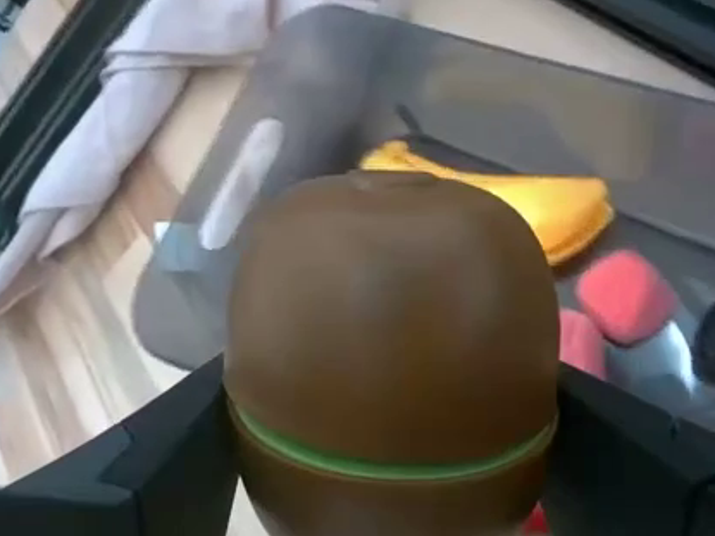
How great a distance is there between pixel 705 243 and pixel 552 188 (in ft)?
0.181

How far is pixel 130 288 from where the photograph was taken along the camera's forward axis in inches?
12.80

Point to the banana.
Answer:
(529,202)

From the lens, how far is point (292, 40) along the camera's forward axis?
8.64 inches

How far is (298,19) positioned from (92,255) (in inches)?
8.39

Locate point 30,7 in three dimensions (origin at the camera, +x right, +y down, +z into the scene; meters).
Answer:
(-0.273, -0.217, 0.450)

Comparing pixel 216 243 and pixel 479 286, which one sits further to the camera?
pixel 216 243

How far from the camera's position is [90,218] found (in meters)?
0.344

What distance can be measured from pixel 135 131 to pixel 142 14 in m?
0.068

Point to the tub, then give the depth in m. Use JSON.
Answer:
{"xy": [324, 80], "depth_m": 0.232}

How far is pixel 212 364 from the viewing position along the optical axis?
96 millimetres

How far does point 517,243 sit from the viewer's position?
0.246ft

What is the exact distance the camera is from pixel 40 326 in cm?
35.6

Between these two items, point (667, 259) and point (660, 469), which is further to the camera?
point (667, 259)

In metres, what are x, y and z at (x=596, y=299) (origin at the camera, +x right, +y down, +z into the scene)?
(0.080, 0.011, 0.193)

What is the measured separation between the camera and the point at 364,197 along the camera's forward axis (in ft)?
0.256

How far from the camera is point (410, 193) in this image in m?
0.078

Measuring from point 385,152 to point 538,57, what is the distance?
7.5 cm

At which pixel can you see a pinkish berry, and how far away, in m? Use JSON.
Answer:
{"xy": [622, 292], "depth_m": 0.190}

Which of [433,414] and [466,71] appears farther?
[466,71]
